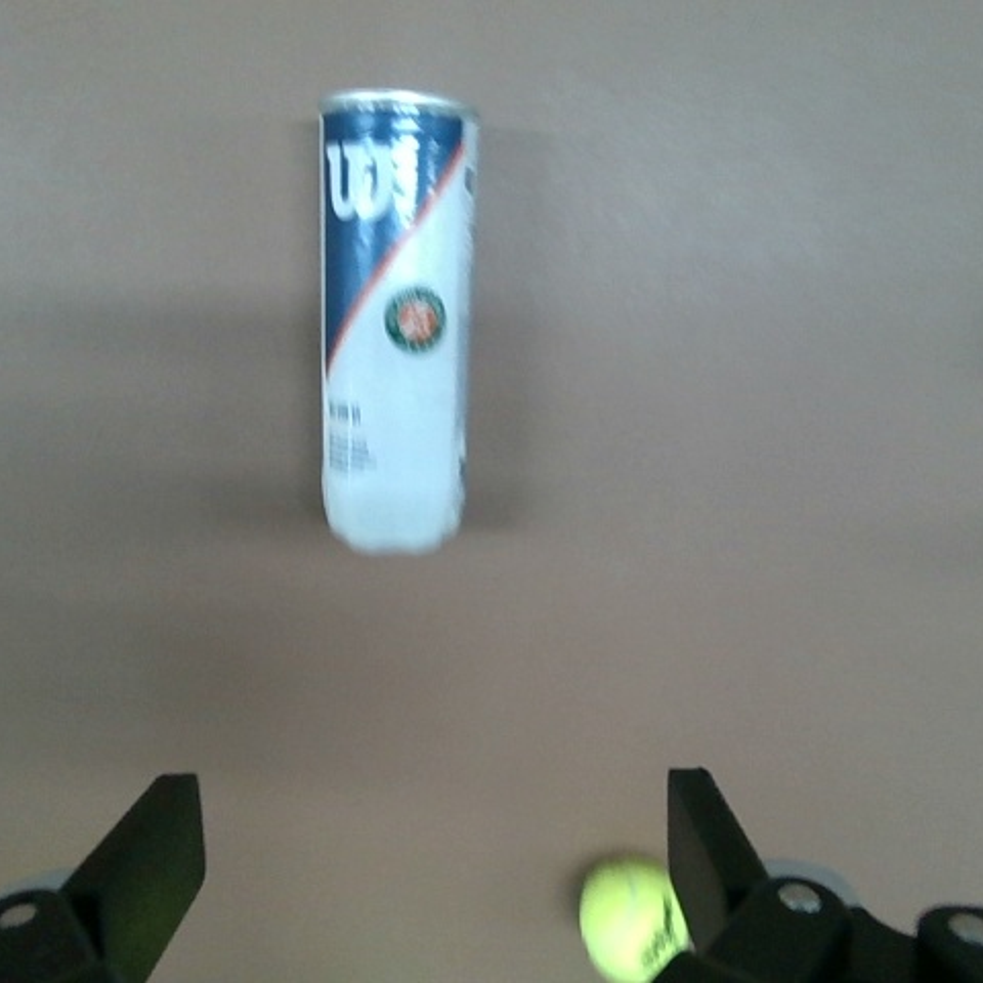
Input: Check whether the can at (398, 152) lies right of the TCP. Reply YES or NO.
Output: NO
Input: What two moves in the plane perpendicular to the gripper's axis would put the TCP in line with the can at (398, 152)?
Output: 26 mm to the left, 184 mm up
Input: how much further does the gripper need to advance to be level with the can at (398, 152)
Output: roughly 196 mm
